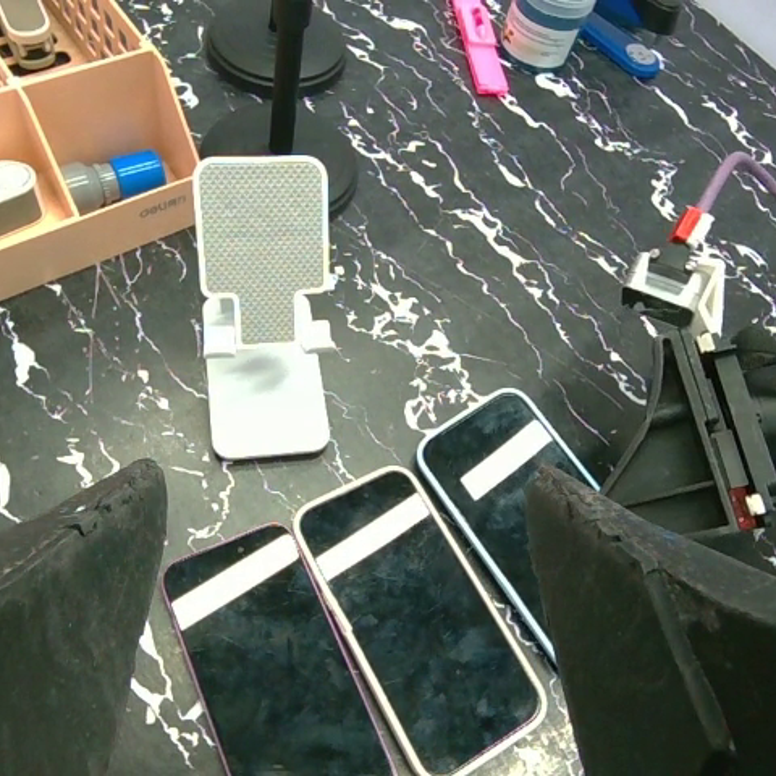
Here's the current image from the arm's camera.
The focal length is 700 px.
Q1. For this image, determine the depth of the phone near (451, 679). Measure in millimetres. A rough figure will do. Format: JSON
A1. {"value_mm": 343}

Q2. how far r the fingers from the black round-based pole near (275, 128)
Measure in millimetres. A rough figure will do. Format: JSON
A2. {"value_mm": 371}

Q3. Test item: indicate whether the phone near (451, 679) is located left or right of the gripper. Format: JSON
A3. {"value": "right"}

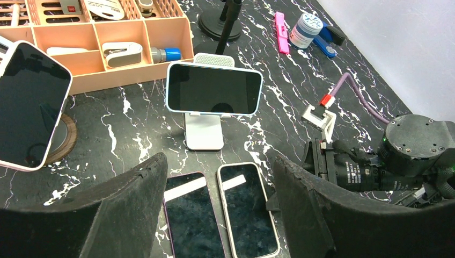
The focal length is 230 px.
Q4. For this image, determine the depth of the cream phone near (35, 79). Measure in millimetres. A rough figure will do. Format: JSON
A4. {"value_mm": 283}

Q5. how far r the fingers from the round stand near (65, 134)
Measure in millimetres. A rough figure will do. Format: JSON
A5. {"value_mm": 309}

Q6. Test item: indicate whether the cream phone near (35, 79) is located left or right of the gripper. Format: JSON
A6. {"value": "left"}

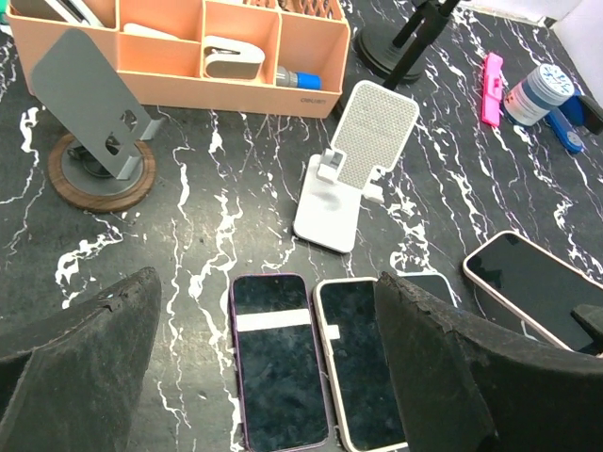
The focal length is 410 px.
Q7. For this image, determine the depth of the phone near (285, 414). Measure in millimetres. A rough figure will do. Format: JSON
A7. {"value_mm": 327}

Q8. Test item: indicate whether the phone near (285, 414) is located left or right of the gripper. Format: JSON
A8. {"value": "right"}

